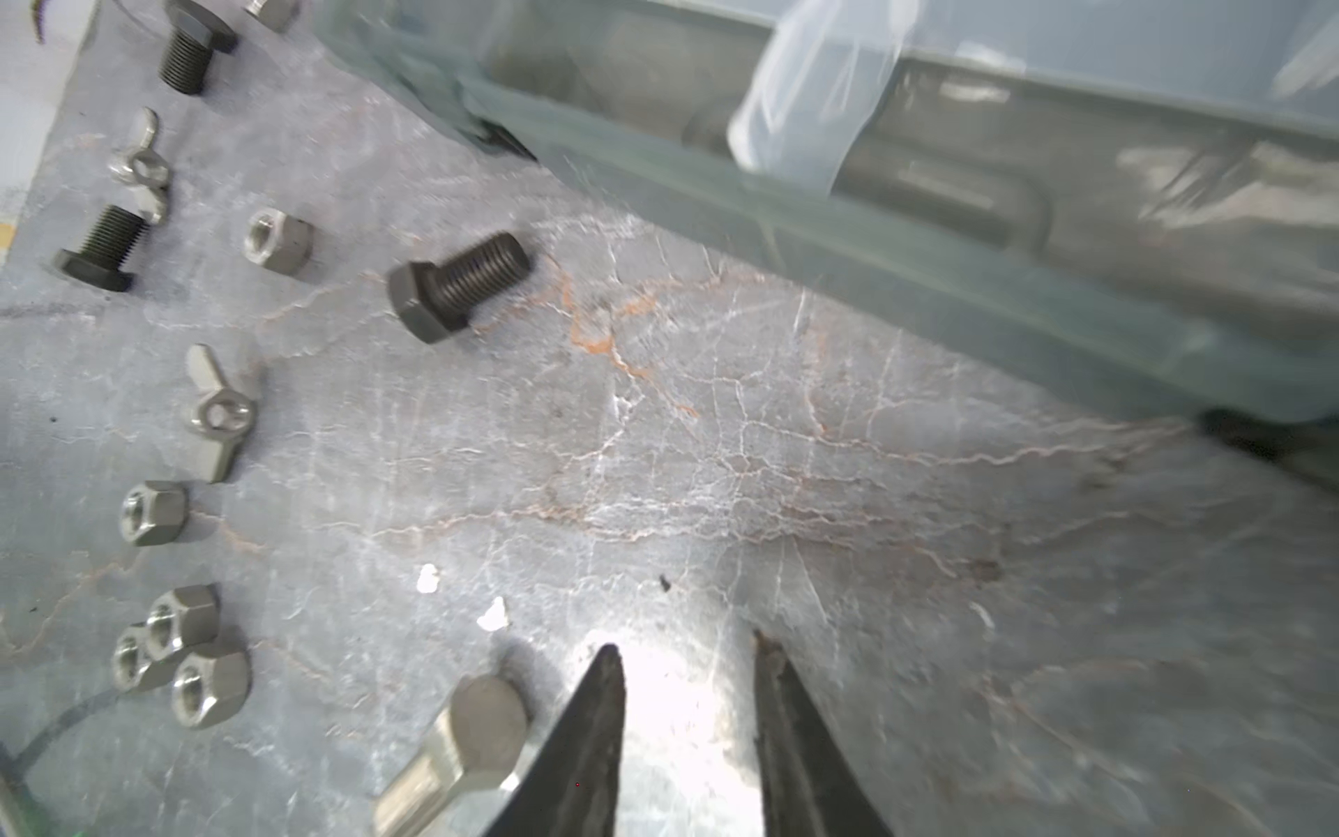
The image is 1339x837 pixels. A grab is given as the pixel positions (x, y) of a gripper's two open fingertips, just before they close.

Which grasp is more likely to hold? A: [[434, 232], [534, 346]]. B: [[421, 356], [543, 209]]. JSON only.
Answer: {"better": "A", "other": "blocked"}

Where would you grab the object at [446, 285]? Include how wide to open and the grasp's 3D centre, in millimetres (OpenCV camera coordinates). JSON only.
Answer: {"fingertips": [[453, 242], [499, 334]], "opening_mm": 41, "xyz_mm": [-71, -36, 159]}

